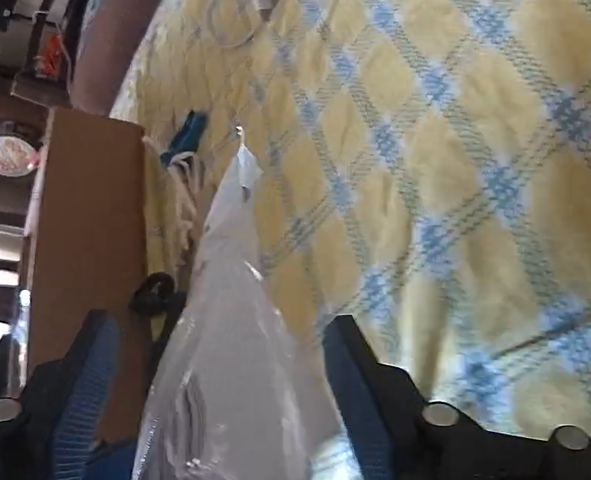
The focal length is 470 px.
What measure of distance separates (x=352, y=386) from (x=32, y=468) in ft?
0.216

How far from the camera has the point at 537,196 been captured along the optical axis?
0.118 m

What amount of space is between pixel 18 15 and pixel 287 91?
1.827 m

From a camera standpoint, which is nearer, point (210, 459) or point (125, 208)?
point (210, 459)

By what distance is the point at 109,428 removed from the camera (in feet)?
0.886

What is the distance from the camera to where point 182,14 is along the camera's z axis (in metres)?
0.405

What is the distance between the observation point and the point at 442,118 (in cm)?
14.9

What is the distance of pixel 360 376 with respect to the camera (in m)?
0.096

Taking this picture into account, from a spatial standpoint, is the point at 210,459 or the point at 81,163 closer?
the point at 210,459

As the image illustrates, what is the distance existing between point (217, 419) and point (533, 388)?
0.081m

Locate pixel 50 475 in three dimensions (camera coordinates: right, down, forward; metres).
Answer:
(-0.039, 0.041, 0.065)

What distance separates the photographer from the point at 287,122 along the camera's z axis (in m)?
0.228

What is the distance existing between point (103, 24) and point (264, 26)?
0.921 m

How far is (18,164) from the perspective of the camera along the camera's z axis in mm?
1697

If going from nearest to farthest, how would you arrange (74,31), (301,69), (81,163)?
(301,69) → (81,163) → (74,31)

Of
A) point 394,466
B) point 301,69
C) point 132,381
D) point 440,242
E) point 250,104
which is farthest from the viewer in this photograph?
point 132,381

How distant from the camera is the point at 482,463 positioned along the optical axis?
0.070 meters

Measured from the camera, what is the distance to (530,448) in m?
0.076

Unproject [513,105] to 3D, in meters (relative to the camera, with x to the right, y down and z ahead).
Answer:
(0.066, -0.038, 0.126)

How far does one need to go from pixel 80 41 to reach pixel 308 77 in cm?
125.0

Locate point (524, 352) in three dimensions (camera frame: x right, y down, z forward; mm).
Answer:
(62, 31, 114)

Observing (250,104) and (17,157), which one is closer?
(250,104)

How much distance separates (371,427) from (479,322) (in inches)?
2.25
